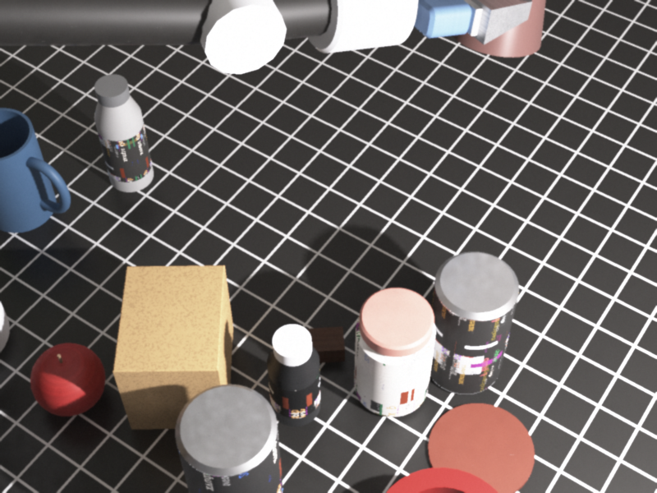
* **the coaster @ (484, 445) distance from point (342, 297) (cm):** 19.0
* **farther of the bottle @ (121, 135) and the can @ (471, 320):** bottle
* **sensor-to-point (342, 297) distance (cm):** 96.3
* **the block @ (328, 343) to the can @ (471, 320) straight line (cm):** 15.2
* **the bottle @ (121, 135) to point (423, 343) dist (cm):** 36.0
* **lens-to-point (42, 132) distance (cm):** 109.1
